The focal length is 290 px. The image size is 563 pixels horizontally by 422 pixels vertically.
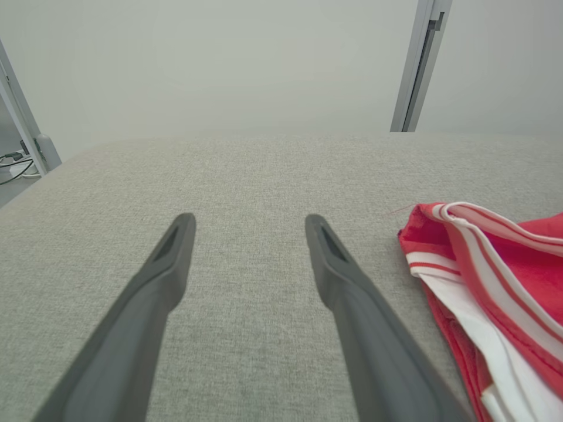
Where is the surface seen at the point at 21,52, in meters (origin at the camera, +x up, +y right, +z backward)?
(0.412, -0.672, -0.655)

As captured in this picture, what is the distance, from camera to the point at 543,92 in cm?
67.0

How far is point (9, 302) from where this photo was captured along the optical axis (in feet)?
0.62

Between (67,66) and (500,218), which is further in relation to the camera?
(67,66)

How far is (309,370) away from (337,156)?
0.843ft

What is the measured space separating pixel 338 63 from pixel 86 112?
0.68m

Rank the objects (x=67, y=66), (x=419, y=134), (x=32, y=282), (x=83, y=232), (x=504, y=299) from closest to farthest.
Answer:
(x=504, y=299) → (x=32, y=282) → (x=83, y=232) → (x=419, y=134) → (x=67, y=66)

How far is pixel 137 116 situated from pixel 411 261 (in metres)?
0.79

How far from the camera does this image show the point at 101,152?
41.4cm

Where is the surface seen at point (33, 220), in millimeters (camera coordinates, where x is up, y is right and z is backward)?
(-10, -251, -268)

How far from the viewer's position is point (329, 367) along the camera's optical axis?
162mm

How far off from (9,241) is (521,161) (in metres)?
0.55

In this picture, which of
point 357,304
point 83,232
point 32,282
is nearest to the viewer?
point 357,304

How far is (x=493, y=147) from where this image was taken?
1.251 feet

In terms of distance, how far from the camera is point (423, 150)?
36.9cm

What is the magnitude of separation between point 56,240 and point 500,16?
33.47 inches

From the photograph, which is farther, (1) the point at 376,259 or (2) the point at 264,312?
(1) the point at 376,259

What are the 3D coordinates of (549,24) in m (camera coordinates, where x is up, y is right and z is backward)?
(0.385, 0.556, -0.587)

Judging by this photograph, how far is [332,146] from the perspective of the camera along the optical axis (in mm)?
389

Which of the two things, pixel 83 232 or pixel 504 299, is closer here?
pixel 504 299

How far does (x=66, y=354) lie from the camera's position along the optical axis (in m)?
0.16

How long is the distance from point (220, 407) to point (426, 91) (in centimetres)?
75.5

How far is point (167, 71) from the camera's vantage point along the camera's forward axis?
67.1 cm
